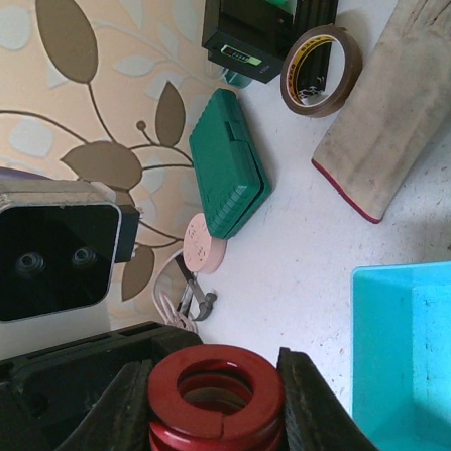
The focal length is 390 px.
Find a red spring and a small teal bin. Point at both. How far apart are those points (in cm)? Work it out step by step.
Red spring: pixel (215, 396), depth ≈ 9.1 cm
Small teal bin: pixel (442, 330), depth ≈ 31.2 cm
Difference across the image ≈ 19.2 cm
Depth difference = 31.2 - 9.1 = 22.1 cm
Total distance = sqrt(difference across the image^2 + depth difference^2) = sqrt(19.2^2 + 22.1^2) = 29.3 cm
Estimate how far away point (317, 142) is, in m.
0.474
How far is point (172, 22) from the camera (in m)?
0.655
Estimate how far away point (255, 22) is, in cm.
50.9
